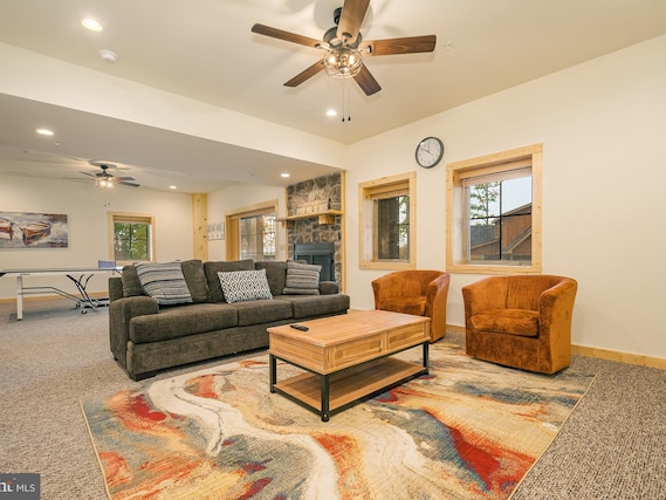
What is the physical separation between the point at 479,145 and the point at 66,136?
15.8 ft

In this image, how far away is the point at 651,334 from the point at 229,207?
8.05 m

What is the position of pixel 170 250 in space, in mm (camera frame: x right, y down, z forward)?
(-4386, -5, 9018)

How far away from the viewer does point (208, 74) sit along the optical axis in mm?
3310

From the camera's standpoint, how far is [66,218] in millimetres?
7458

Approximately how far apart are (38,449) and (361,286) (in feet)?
13.7

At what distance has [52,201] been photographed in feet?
24.0

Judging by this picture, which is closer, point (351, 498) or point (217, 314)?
point (351, 498)

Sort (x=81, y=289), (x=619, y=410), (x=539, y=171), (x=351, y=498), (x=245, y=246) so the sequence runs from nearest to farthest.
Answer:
1. (x=351, y=498)
2. (x=619, y=410)
3. (x=539, y=171)
4. (x=81, y=289)
5. (x=245, y=246)

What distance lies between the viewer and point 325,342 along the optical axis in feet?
6.65

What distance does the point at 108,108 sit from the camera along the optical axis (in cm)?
327

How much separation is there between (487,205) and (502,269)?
865mm

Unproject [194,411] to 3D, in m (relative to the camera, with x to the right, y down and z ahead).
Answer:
(-0.87, 1.02, 2.12)

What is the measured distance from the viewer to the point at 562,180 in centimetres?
334

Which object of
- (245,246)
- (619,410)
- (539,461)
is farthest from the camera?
(245,246)

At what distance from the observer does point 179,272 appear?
137 inches

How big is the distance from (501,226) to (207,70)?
3.63 meters

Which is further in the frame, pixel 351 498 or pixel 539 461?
pixel 539 461

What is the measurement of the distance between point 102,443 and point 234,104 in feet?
11.6

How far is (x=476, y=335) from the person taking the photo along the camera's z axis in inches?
120

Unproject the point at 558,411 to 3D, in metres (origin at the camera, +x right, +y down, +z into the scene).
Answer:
(1.42, 1.01, 2.09)

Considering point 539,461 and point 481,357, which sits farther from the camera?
point 481,357

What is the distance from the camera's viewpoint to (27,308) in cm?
610
